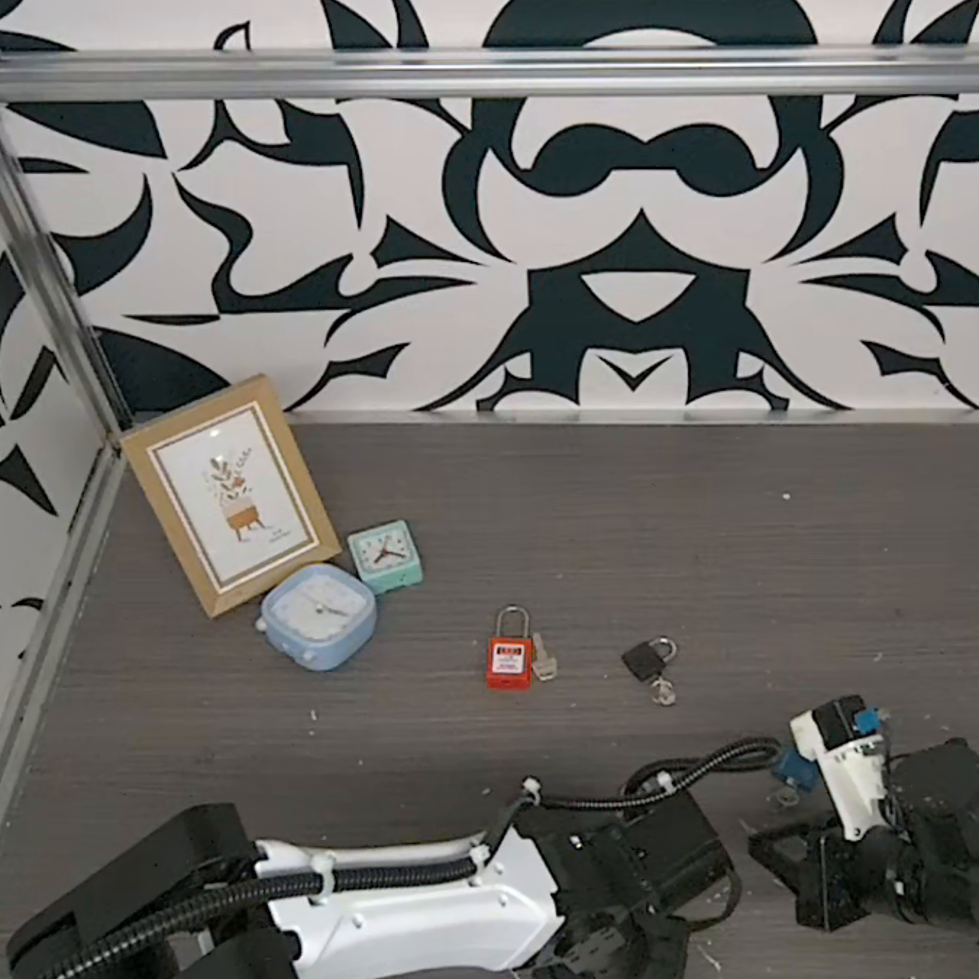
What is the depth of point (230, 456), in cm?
103.6
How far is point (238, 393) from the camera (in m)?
1.02
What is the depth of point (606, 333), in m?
1.19
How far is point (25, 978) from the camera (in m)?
0.47
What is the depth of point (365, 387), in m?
1.25
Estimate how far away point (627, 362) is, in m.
1.24
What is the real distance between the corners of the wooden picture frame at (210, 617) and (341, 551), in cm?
13.8
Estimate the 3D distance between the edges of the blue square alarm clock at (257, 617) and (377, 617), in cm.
11.0
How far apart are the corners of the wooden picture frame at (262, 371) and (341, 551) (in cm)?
19.0
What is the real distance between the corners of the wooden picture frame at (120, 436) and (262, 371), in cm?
13.9
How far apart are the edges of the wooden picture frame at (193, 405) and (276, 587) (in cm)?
19.1
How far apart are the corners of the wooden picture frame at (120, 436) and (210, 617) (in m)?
0.19
